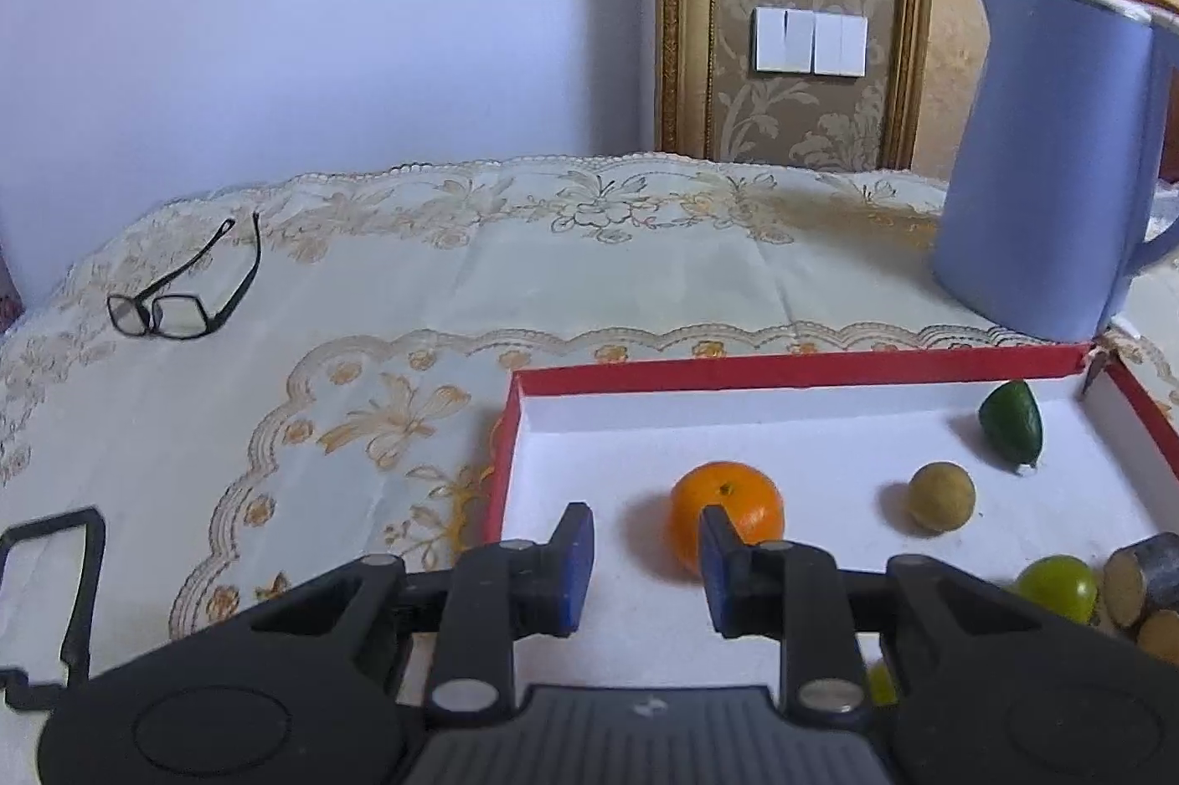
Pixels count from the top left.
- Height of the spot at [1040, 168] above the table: 11.0 centimeters
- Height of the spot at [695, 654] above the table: 0.0 centimeters
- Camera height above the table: 20.3 centimeters
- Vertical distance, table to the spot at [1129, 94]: 17.4 centimeters
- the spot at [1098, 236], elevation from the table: 7.9 centimeters
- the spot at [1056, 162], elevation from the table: 11.7 centimeters
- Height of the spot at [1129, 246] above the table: 7.6 centimeters
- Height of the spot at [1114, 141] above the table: 14.1 centimeters
